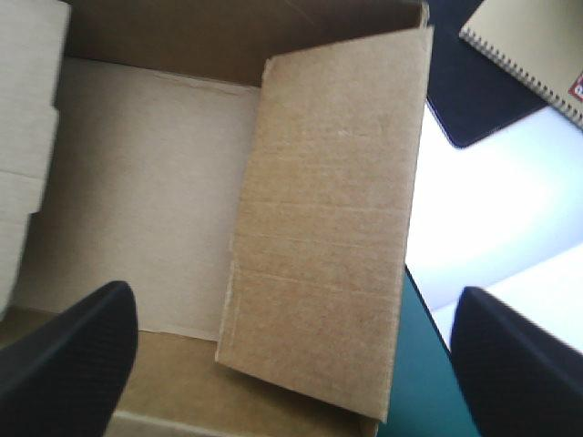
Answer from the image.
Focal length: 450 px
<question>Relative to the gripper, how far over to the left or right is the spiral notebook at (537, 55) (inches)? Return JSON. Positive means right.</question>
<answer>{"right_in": 9.2}</answer>
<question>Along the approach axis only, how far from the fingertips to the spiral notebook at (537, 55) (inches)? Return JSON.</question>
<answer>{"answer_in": 13.9}</answer>
